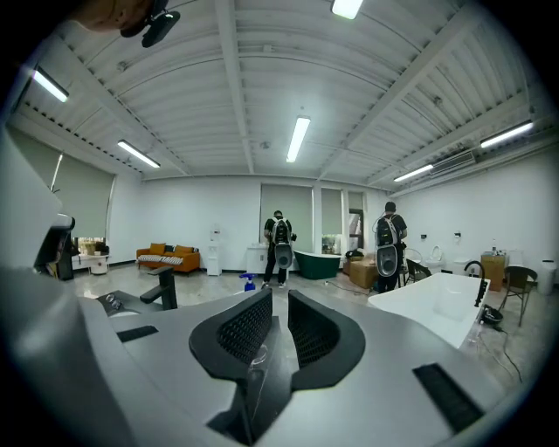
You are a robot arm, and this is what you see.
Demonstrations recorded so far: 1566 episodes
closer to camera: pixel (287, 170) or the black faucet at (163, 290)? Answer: black faucet at (163, 290)
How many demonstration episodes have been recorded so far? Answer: 1566 episodes
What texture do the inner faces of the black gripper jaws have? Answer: They have a grid-like texture of small holes or bumps.
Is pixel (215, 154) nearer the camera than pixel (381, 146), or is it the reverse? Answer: pixel (381, 146)
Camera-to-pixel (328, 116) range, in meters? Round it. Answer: 1.7
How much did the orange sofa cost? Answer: The photo can't show that.
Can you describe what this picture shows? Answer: A wide fisheye view over a gripper shows a bright white room where two people wearing backpack-like gear stand among bathtubs, an orange sofa, boxes and chairs.
